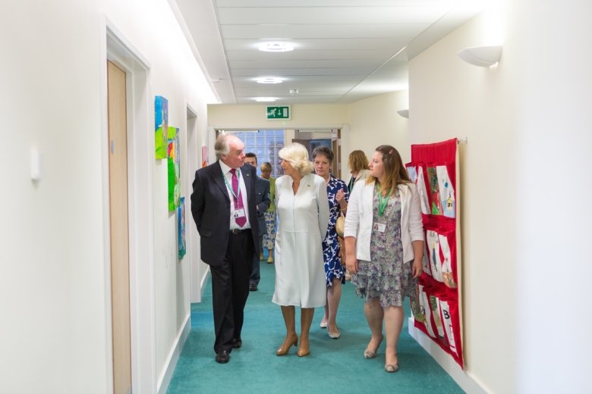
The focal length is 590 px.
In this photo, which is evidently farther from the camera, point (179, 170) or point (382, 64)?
point (382, 64)

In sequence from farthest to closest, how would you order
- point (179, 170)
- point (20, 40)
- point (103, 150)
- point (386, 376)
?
1. point (179, 170)
2. point (386, 376)
3. point (103, 150)
4. point (20, 40)

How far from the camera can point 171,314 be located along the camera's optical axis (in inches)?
158

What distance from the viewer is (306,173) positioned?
4.11m

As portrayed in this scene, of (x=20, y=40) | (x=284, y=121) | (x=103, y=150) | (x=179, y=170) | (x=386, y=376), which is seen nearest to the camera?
(x=20, y=40)

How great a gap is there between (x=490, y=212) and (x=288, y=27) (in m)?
1.82

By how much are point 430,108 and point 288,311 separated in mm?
1786

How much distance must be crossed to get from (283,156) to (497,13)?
1.68 metres

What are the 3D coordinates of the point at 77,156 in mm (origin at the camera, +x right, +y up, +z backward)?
(-696, 130, -1889)

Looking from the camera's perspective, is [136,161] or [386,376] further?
[386,376]

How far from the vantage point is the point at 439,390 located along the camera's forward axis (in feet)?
11.8

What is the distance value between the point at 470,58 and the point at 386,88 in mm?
4517

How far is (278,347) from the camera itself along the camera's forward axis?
4.48 m

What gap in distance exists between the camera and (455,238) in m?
3.54

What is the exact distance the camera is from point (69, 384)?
177 centimetres

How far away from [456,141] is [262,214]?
1.73m

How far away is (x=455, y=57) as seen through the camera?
3719 mm

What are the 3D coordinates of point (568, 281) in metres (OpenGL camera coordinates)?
(1.06, -0.33, -2.30)

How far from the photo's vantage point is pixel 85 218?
1.97 m

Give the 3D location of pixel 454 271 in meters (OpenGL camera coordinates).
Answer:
(0.96, -0.45, -3.57)

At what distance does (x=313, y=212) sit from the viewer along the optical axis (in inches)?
160

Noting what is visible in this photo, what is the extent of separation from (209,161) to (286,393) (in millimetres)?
6353

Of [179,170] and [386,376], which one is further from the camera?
[179,170]
